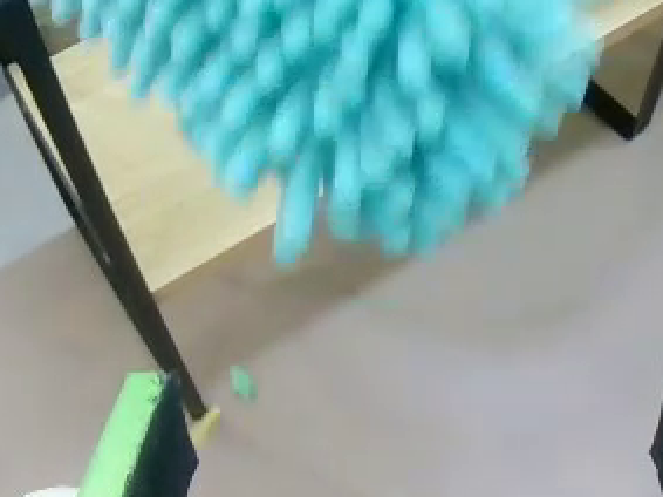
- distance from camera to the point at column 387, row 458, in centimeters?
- That's 53.4 centimeters.
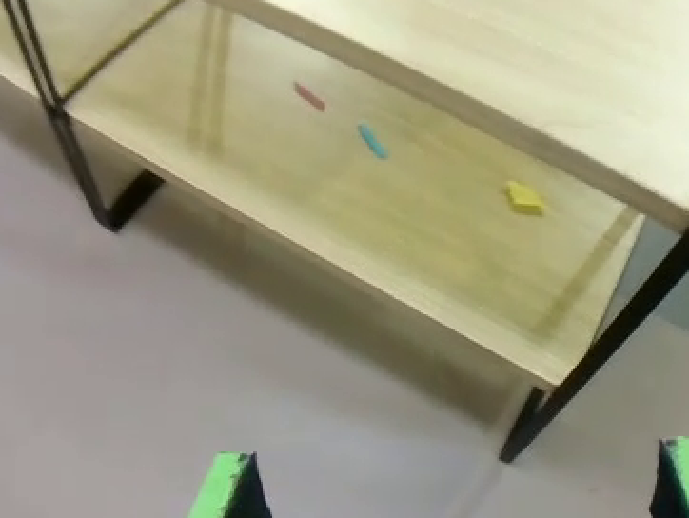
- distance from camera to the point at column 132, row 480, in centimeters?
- That's 50.1 centimeters.
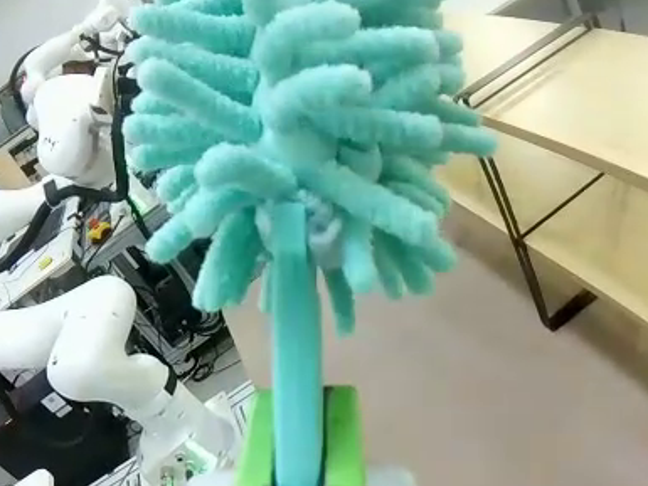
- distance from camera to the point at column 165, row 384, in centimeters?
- That's 103.1 centimeters.
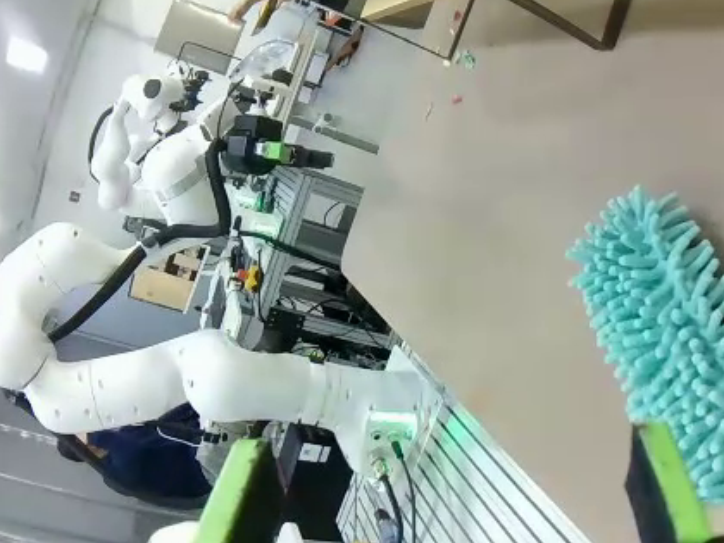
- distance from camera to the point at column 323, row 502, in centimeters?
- That's 236.4 centimeters.
